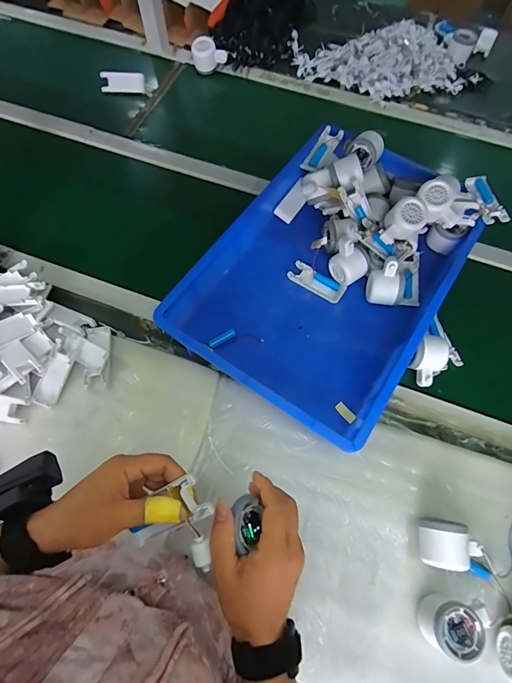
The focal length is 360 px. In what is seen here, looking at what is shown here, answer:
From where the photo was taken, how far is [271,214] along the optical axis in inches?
27.72

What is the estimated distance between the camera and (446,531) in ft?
1.511

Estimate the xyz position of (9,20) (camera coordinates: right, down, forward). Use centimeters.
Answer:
(-66.2, -86.1, 98.1)

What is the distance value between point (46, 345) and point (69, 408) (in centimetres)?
11.0

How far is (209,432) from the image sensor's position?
55.6cm

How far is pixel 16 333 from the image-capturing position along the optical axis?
0.571 meters

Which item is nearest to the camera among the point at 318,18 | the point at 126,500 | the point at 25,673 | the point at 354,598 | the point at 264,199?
the point at 25,673

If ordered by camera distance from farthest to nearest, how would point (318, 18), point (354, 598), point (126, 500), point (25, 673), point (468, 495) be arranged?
point (318, 18) → point (468, 495) → point (354, 598) → point (126, 500) → point (25, 673)

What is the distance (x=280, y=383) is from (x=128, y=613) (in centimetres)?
37.7

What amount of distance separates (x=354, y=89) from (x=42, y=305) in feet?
2.813

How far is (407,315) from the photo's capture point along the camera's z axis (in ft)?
2.078

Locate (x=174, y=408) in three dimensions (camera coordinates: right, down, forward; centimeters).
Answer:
(-12.8, 10.4, 56.4)

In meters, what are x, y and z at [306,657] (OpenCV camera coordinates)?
(0.063, 0.395, 0.447)

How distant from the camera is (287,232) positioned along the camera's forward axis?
0.716 metres

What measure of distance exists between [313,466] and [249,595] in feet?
0.852

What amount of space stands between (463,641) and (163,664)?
378mm

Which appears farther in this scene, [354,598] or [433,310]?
[433,310]

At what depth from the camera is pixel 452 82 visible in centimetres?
90.2

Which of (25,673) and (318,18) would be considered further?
(318,18)

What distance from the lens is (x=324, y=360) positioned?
60.9 centimetres

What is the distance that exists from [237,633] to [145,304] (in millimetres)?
511

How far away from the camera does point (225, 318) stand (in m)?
0.621

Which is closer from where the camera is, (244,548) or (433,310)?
(244,548)
